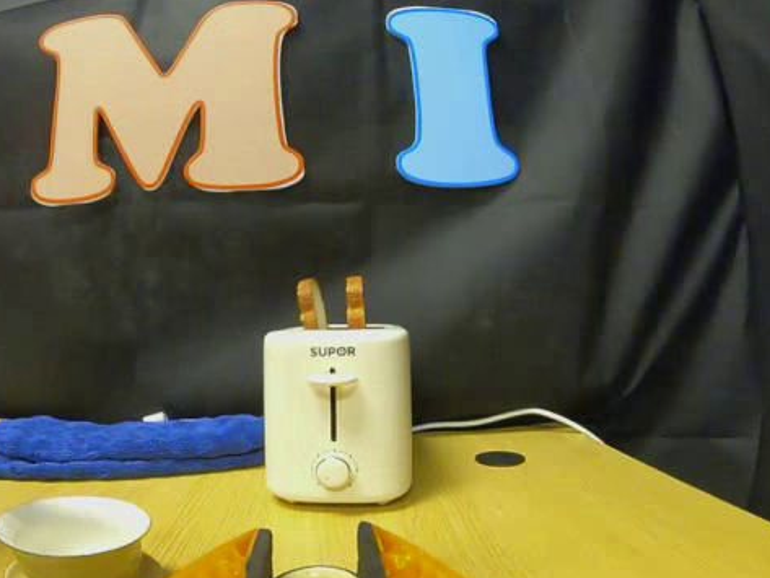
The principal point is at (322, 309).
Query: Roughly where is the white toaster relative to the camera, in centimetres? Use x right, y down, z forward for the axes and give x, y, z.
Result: [1.2, 5.8, 41.9]
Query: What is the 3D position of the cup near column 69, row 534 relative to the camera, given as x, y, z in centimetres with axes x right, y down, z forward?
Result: [-14.4, 14.5, 24.6]
